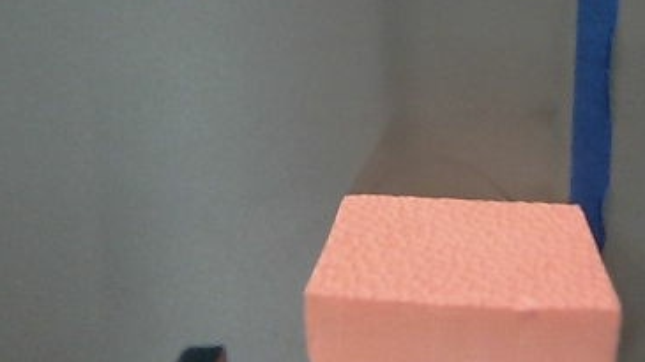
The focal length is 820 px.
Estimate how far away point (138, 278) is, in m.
0.213
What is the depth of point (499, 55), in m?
0.199
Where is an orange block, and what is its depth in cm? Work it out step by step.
Pixel: (463, 316)
Edge pixels: (308, 342), (617, 342)
Size in the image = 617 - 308 = 309 px
Real size: about 5.6 cm
Distance from the camera = focal length * real size / size in the image = 820 * 5.6 / 309 = 14.9 cm
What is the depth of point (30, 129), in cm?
20.7
